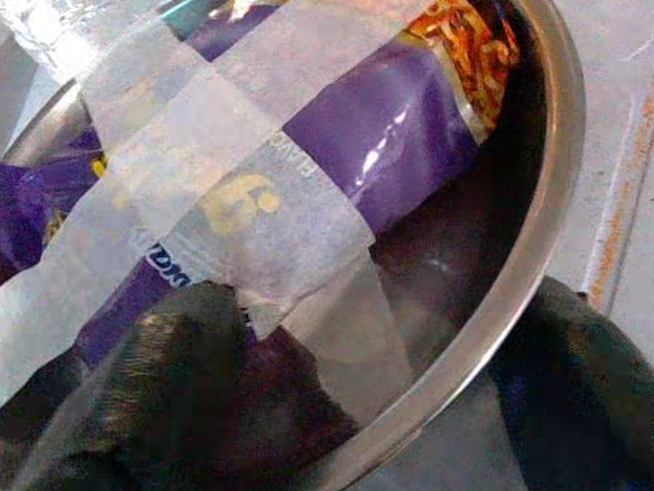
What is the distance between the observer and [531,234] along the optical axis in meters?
0.074

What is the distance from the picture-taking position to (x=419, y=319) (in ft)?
0.351

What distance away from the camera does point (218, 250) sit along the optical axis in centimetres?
10.0

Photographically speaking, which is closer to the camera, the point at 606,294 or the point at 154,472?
the point at 154,472

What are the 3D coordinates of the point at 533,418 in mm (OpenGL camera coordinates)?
(30, -25, -76)

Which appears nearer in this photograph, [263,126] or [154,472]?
[154,472]

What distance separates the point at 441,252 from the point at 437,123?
1.03 inches

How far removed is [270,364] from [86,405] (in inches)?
1.86

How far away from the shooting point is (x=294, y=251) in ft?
0.325

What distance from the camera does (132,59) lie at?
0.146 m

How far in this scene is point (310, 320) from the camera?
0.363 feet

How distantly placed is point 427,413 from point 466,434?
3.1 cm

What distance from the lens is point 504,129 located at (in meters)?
0.108

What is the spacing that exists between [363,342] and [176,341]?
0.049 m

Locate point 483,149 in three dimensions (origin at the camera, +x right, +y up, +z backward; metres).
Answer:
(0.033, 0.020, -0.113)

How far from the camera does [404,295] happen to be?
0.111 meters

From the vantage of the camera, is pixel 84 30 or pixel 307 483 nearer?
pixel 307 483
